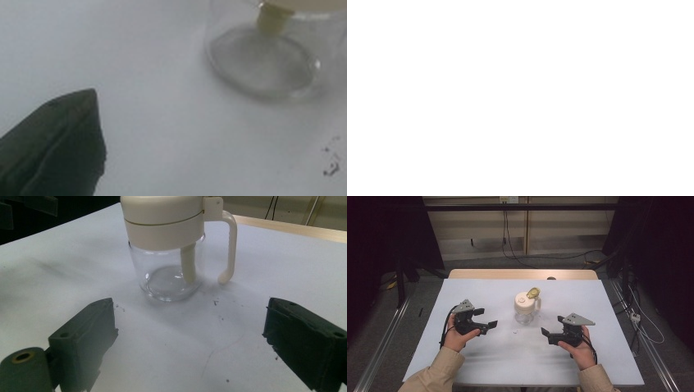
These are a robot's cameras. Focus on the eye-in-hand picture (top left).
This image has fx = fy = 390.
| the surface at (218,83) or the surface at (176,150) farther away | The surface at (218,83) |
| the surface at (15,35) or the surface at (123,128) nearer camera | The surface at (123,128) |
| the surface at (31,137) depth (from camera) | 7.4 centimetres |
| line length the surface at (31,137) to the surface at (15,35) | 20.7 centimetres |
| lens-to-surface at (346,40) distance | 28.8 centimetres |
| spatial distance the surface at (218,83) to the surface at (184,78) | 2.2 centimetres |
